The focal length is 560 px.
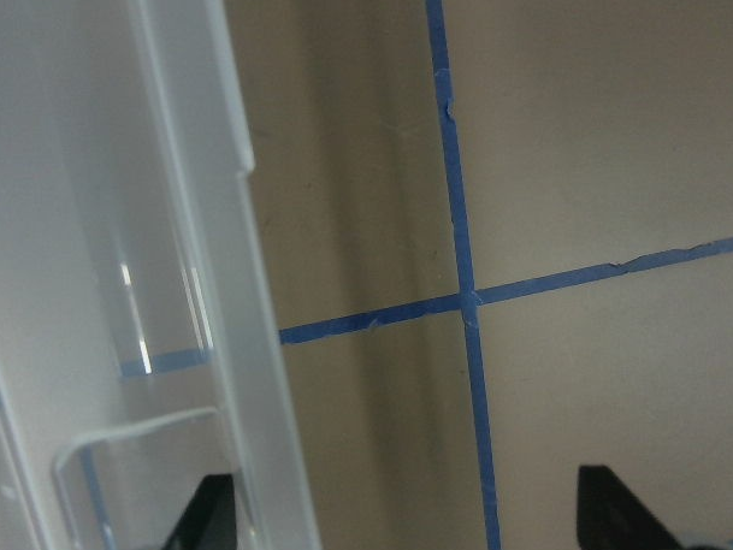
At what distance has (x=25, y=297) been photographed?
0.283 metres

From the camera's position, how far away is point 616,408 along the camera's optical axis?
0.388 meters

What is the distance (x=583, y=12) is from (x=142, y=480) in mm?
376

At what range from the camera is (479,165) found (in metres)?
0.336

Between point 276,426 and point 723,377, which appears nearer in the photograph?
point 276,426

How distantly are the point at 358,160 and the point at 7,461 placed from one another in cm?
24.8

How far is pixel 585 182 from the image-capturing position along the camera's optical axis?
0.356 m

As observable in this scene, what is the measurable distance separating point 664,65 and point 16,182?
0.383 metres

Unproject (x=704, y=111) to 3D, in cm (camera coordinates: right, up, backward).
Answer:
(22.3, 10.8, -37.0)

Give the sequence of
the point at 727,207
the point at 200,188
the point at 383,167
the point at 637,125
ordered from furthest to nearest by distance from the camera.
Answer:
the point at 727,207 > the point at 637,125 > the point at 383,167 > the point at 200,188

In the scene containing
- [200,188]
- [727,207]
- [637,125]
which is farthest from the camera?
[727,207]

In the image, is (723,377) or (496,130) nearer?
(496,130)

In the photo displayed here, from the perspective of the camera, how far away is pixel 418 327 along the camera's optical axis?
0.342m

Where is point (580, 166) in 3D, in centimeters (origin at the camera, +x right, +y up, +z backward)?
(13.5, 6.8, -35.3)

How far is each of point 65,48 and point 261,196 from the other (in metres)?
0.117

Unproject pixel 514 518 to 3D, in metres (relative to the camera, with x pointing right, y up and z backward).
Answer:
(0.101, -0.166, -0.381)

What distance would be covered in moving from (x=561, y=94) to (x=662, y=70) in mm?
74

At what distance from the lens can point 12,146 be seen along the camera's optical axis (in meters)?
0.272

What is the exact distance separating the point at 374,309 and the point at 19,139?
0.205 m

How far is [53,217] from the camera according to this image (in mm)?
281

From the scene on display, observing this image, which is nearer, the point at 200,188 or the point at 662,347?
the point at 200,188

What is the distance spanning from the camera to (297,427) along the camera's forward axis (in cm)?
33.1

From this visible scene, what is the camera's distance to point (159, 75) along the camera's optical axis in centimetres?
28.4
